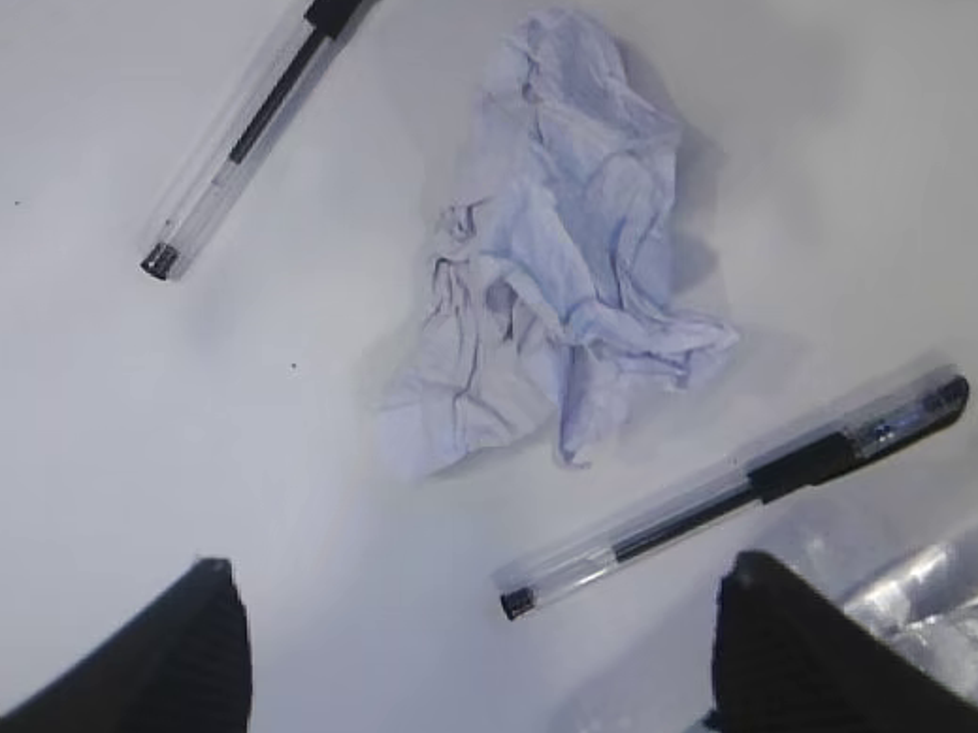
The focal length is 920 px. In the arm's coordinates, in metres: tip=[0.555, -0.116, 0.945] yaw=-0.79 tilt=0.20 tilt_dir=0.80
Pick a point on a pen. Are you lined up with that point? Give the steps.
Pen: at (931, 404)
Going straight down, the gripper lands at: (469, 374)
Gap right in the image ≈ 0.134 m
Gap up in the image ≈ -0.012 m
Image right, in the arm's axes = (cos(yaw), sin(yaw)) = (cos(-0.79), sin(-0.79)) = (0.704, -0.710)
Image up, in the arm's axes = (-sin(yaw), cos(yaw)) = (0.710, 0.704)
Move = gap right * image right + gap up * image up = 0.134 * (0.704, -0.710) + (-0.012) * (0.710, 0.704) = (0.086, -0.104) m
Goal = tip + move = (0.555, -0.116) + (0.086, -0.104) = (0.641, -0.220) m
Distance to move = sqrt(0.086^2 + (-0.104)^2) = 0.135 m
Lined up (within 0.02 m)? 0.135 >= 0.02, so no
